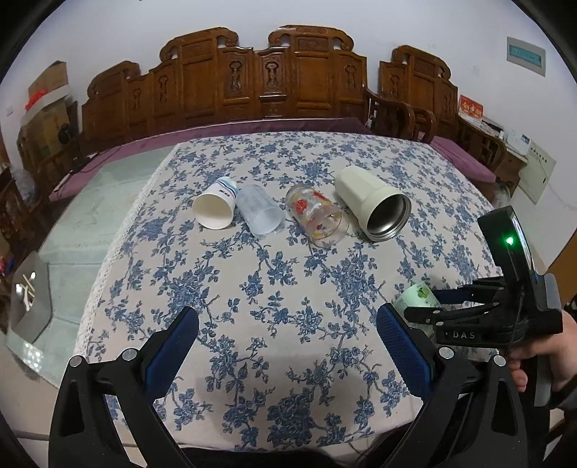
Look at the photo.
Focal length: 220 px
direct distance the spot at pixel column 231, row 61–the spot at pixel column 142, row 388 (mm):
1504
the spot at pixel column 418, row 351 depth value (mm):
71
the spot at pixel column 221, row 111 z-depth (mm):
1141
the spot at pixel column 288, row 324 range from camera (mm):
253
